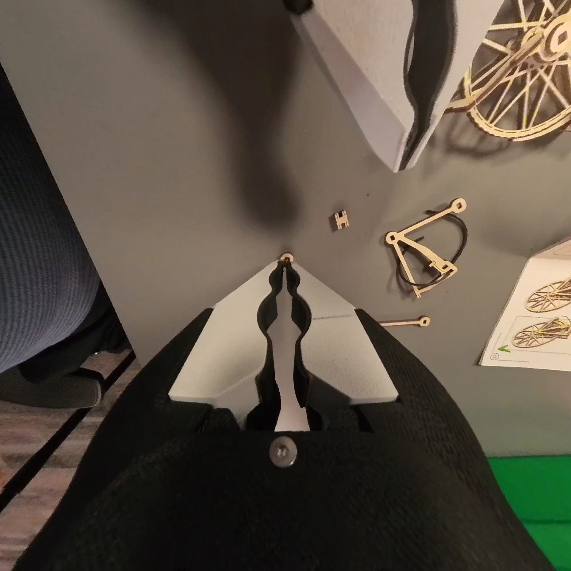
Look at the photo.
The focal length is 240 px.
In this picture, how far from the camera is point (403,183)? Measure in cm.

roughly 13.8 cm

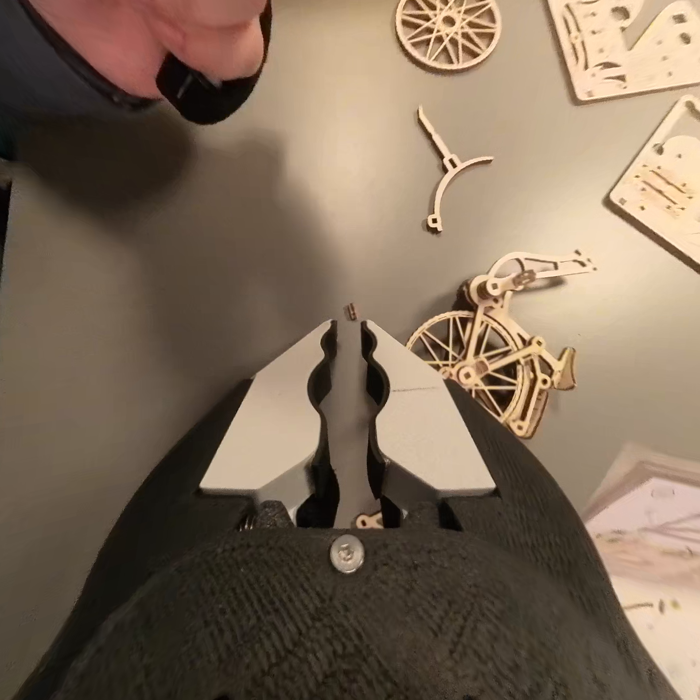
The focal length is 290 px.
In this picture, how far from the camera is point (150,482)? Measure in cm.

roughly 6.5 cm

